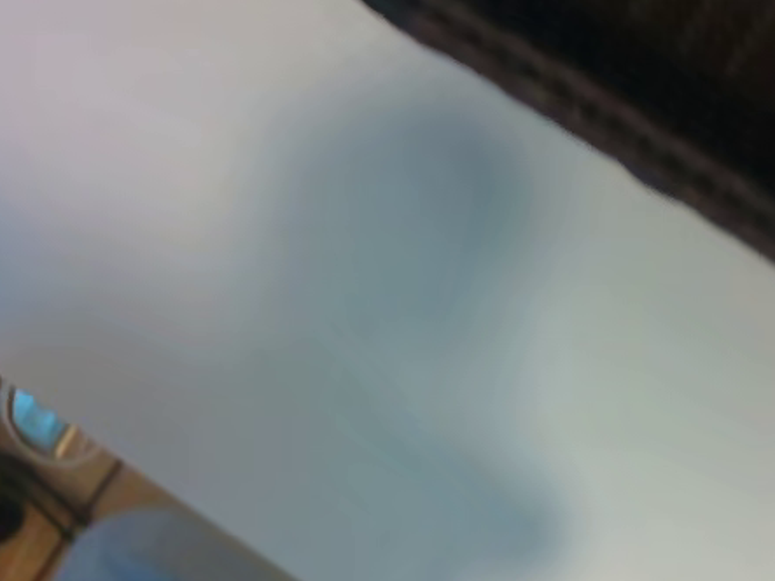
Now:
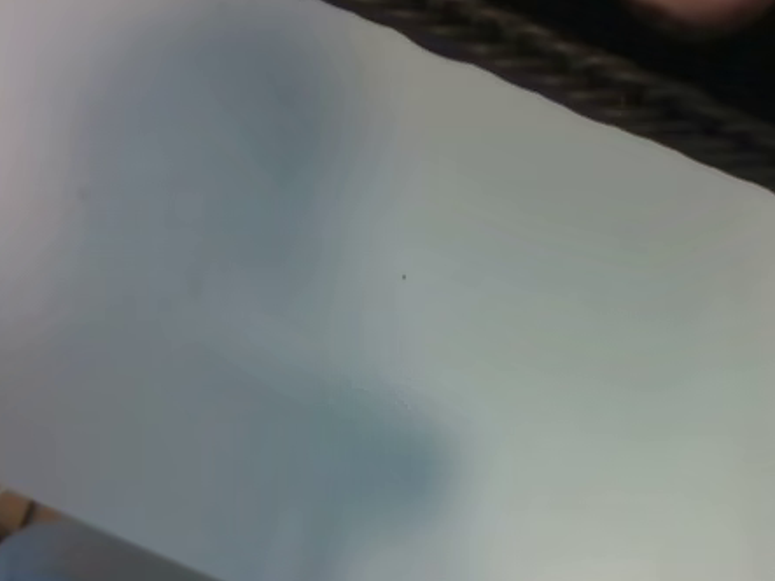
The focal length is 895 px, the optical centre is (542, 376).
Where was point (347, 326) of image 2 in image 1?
[487, 388]
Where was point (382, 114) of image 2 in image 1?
[554, 204]
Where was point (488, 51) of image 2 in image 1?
[696, 197]
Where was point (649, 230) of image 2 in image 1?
out of view
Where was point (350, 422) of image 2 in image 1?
[475, 476]
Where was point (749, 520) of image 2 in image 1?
out of view
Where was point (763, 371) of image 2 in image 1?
out of view
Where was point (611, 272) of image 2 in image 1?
[742, 383]
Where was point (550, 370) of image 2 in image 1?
[669, 463]
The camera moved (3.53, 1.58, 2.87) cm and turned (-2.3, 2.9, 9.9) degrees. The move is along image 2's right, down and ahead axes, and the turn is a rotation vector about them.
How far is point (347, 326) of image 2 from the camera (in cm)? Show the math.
In image 1: (487, 388)
Lens distortion: small
Corrected for the turn = (487, 388) rotated by (2.3, -2.9, -9.9) degrees = (441, 365)
Disparity in x = 441 - 347 = 94 px
Pixels from centre = 441 - 542 = -101 px
Depth = (focal length * move right - pixels from centre * move ahead) / disparity = (895 * 3.53 - (-101) * 2.87) / 94 = (3159.35 - (-289.87)) / 94 = 3449.22 / 94 = 36.7 cm
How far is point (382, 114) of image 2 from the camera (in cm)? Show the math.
In image 1: (554, 204)
Lens distortion: small
Corrected for the turn = (554, 204) rotated by (2.3, -2.9, -9.9) degrees = (476, 171)
Disparity in x = 476 - 382 = 94 px
Pixels from centre = 476 - 542 = -66 px
Depth = (focal length * move right - pixels from centre * move ahead) / disparity = (895 * 3.53 - (-66) * 2.87) / 94 = (3159.35 - (-189.42)) / 94 = 3348.77 / 94 = 35.6 cm
